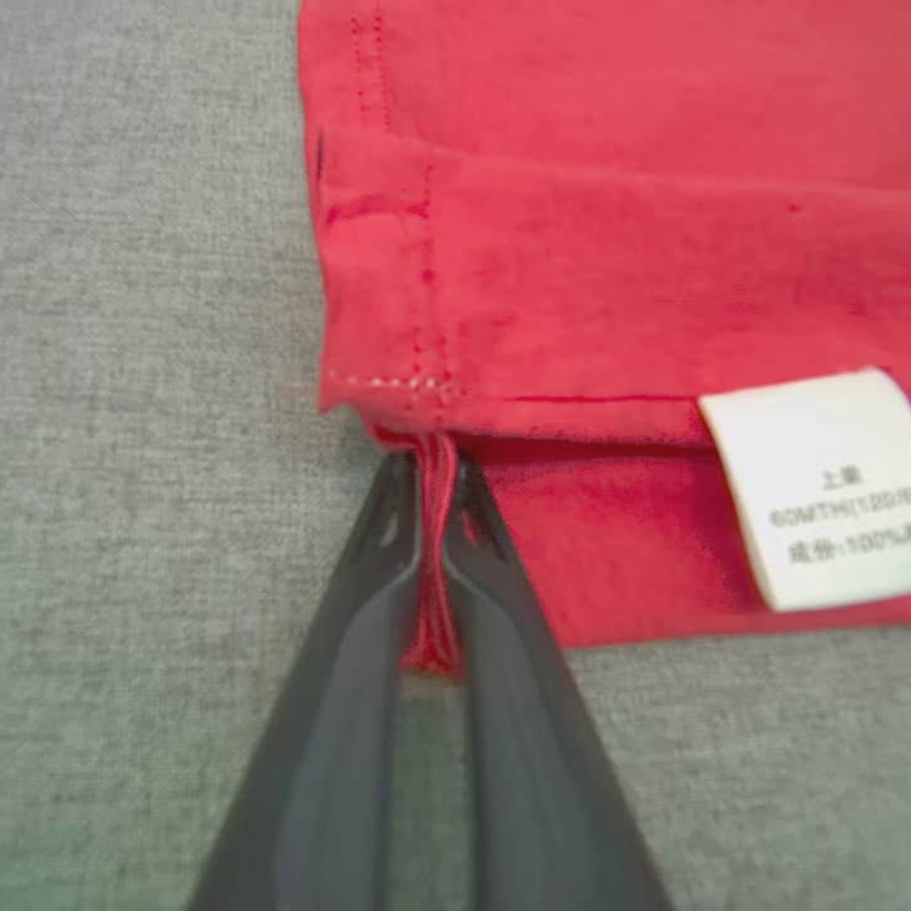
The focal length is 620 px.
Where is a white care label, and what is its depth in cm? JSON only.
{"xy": [819, 438], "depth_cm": 8.6}
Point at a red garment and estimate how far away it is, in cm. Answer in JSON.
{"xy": [644, 223], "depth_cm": 10.3}
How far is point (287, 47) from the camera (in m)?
0.128
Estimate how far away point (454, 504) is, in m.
0.089
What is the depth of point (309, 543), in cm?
8.8
